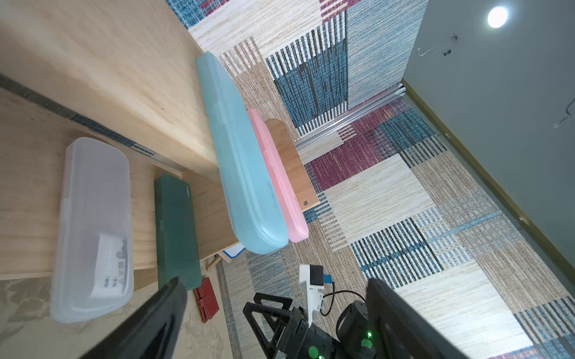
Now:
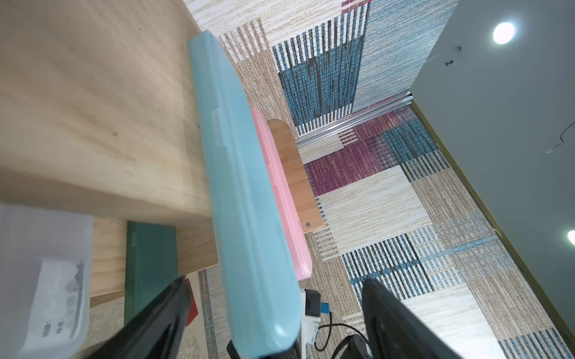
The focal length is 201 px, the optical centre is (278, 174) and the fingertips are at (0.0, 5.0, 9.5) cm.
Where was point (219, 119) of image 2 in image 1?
[219, 107]
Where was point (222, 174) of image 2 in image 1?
[222, 141]
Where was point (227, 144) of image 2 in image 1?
[225, 122]
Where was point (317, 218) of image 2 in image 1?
[314, 196]
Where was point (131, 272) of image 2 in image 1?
[161, 251]
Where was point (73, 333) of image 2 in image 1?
[124, 288]
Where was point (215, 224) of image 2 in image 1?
[219, 171]
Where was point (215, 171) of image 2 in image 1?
[218, 140]
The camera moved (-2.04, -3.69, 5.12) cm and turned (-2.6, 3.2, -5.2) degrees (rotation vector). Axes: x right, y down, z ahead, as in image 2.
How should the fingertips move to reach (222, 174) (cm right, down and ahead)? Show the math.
In image 1: (222, 141)
Lens distortion: small, but non-square pixels can throw off triangulation
Depth ≈ 10.7 cm
Right of the camera = (x − centre x) × depth / focal length = (222 − 278) × 10.7 / 201 = -3.0 cm
Down from the camera = (y − centre y) × depth / focal length = (174 − 174) × 10.7 / 201 = 0.0 cm
Offset = (right, down, depth) − fingertips = (-3.0, 0.0, 10.7) − (0.0, 5.0, 9.5) = (-3.0, -5.0, 1.2) cm
Is that point where the fingertips would close? no
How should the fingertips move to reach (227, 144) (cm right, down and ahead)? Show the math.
In image 1: (225, 122)
Lens distortion: small, but non-square pixels can throw off triangulation
Depth ≈ 11.5 cm
Right of the camera = (x − centre x) × depth / focal length = (227 − 278) × 11.5 / 201 = -2.9 cm
Down from the camera = (y − centre y) × depth / focal length = (144 − 174) × 11.5 / 201 = -1.7 cm
Offset = (right, down, depth) − fingertips = (-2.9, -1.7, 11.5) − (0.0, 5.0, 9.5) = (-2.9, -6.7, 2.0) cm
Is that point where the fingertips would close? no
